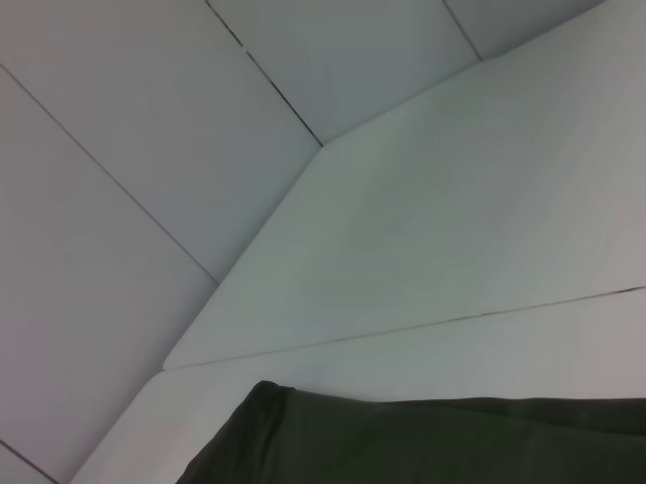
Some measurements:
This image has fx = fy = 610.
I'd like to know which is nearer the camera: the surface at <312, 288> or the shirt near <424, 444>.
the shirt near <424, 444>

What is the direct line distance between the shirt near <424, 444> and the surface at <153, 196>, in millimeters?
Just about 712mm.

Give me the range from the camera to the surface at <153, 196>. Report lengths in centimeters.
Estimated at 100.6cm.

